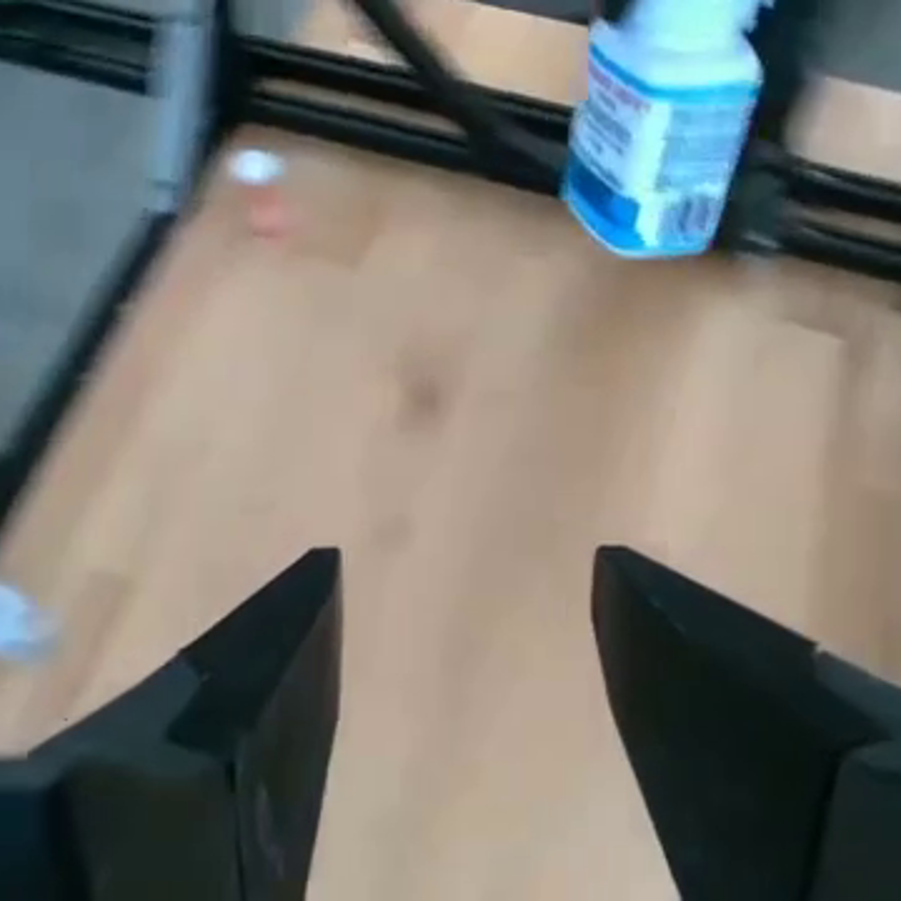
**Question:** Estimate the left/right move needed to align the gripper with the white bottle at (x=674, y=66).
**Answer:** Right: 7.0 cm.

**Question:** Along the direction of approach, how far does the white bottle at (x=674, y=66) lie ahead of the tips?
**Answer:** 15.3 cm.

